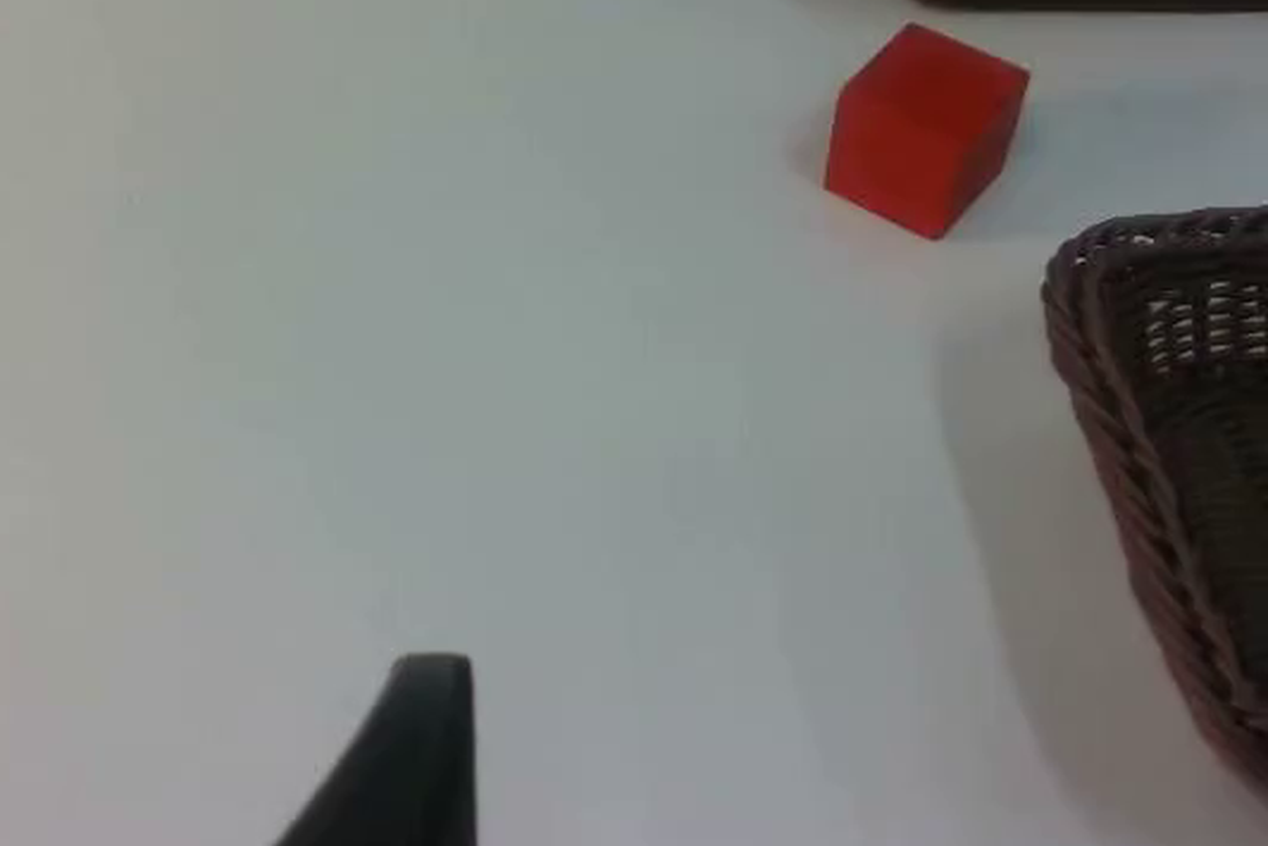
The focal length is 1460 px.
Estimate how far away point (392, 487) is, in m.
0.479
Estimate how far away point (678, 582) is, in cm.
45.1
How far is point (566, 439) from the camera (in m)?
0.488
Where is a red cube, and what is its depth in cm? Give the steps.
Position in the image: (928, 132)
Edges: (878, 215), (965, 43)
Span in pixels = √((965 − 878)² + (215 − 43)²) = 193 px
Real span ≈ 6.8 cm
Distance from the camera = focal length × real span ÷ span in pixels = 1460 × 6.8 ÷ 193 = 51.4 cm
